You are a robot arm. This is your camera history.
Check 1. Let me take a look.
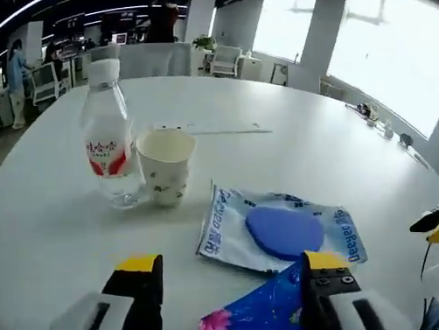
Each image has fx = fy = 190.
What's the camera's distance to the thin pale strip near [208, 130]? Close to 40.9 centimeters.
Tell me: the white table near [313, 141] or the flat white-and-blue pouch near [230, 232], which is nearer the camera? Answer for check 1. The flat white-and-blue pouch, I think.
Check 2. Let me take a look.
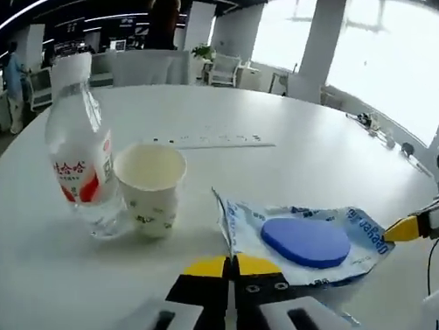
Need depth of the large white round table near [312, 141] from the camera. 49.5 centimeters or so.
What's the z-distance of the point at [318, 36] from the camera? I'd say 205.6 centimeters.
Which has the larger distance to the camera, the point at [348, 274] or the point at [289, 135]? The point at [289, 135], I'd say.
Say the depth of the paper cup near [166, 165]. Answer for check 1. It's about 18.1 centimeters away.
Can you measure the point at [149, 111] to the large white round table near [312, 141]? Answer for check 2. The distance is about 48.0 centimeters.
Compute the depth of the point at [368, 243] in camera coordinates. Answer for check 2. I'd estimate 14.3 centimeters.
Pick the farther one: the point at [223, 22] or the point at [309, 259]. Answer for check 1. My answer is the point at [223, 22].
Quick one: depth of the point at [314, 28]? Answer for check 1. The point at [314, 28] sits about 205.8 centimeters away.
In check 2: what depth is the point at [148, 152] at About 18.0 centimeters.
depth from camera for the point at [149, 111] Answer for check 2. Approximately 48.1 centimeters.
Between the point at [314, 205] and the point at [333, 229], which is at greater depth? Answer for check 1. Looks like the point at [314, 205].
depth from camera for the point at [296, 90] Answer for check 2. Close to 127.8 centimeters.
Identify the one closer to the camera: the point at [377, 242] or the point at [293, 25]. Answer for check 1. The point at [377, 242] is closer.
